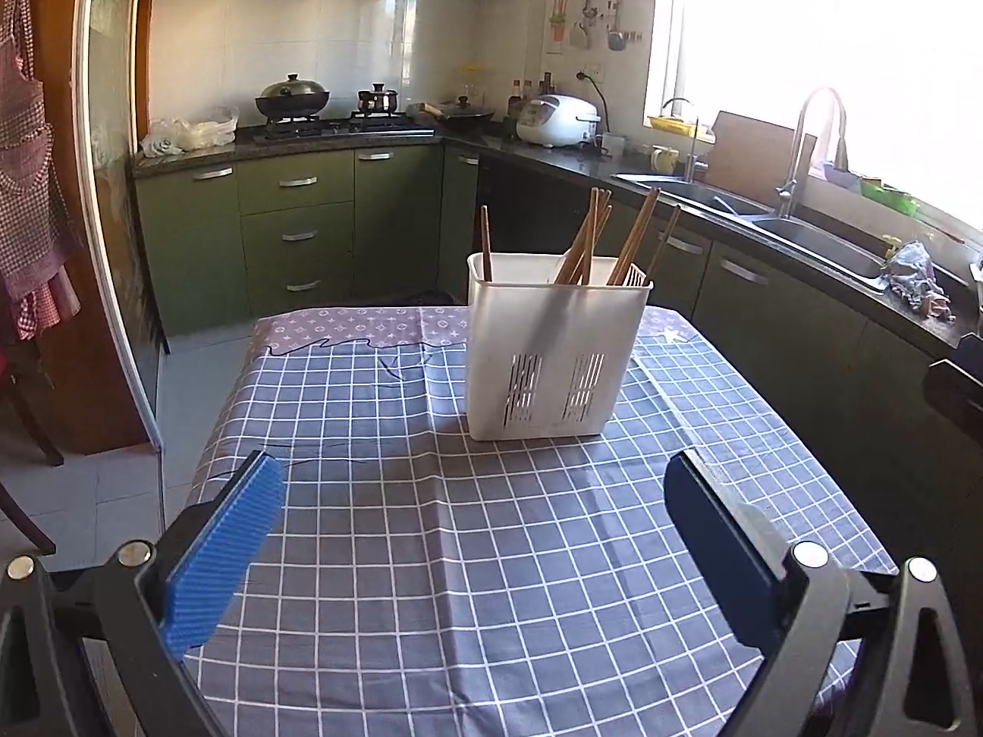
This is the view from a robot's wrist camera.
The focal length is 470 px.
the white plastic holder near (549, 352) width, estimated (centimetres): 13.9
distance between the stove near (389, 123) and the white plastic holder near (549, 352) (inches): 72.9
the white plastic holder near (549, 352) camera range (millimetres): 370
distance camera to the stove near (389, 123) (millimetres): 1914
